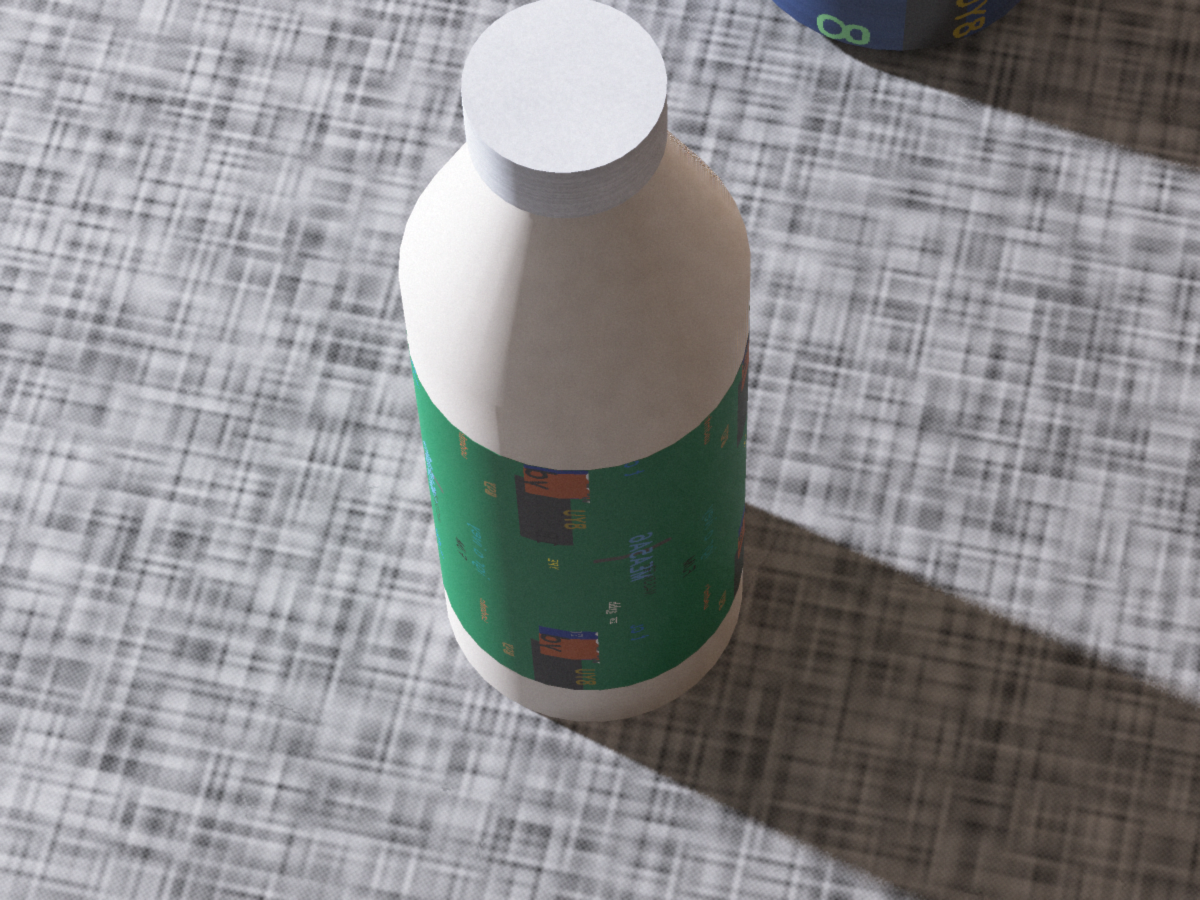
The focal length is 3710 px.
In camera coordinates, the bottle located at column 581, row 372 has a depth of 56.9 centimeters.
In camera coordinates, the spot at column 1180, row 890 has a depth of 66.6 centimeters.
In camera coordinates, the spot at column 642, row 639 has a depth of 65.4 centimeters.
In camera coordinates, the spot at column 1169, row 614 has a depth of 69.0 centimeters.
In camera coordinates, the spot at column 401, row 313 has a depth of 72.3 centimeters.
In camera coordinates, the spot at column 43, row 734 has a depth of 68.5 centimeters.
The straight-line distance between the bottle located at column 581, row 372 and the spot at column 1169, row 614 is 16.8 centimeters.
